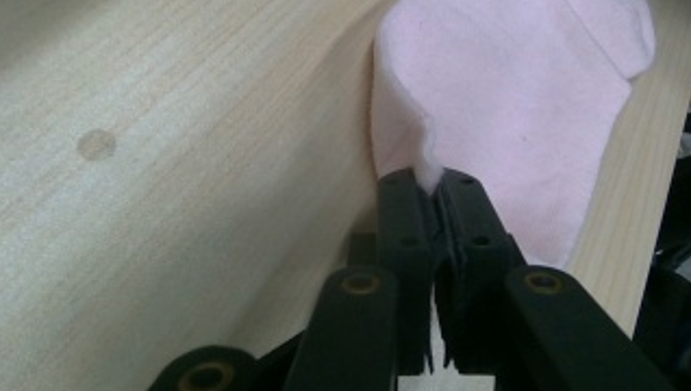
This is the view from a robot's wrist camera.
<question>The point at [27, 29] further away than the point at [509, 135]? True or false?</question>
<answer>false</answer>
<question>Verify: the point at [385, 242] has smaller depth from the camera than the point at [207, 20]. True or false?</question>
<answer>true</answer>
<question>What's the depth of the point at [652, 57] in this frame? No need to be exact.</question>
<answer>That's 183 mm.</answer>
